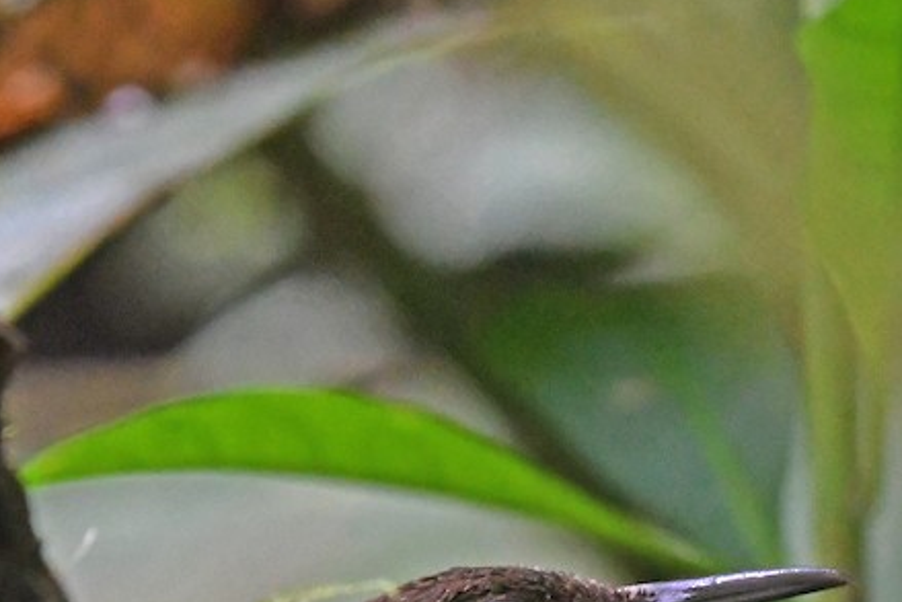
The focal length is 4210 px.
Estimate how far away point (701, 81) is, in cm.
35.8
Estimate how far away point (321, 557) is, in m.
0.526
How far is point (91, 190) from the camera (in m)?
0.466
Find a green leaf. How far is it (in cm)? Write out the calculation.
Location: (350, 457)
Endpoints: (33, 457), (709, 561)
Size in the image = √((709 − 33)² + (561 − 457)²) = 684 px
Real size ≈ 6.7 cm
Distance = focal length × real size ÷ size in the image = 4210 × 6.7 ÷ 684 = 41.2 cm
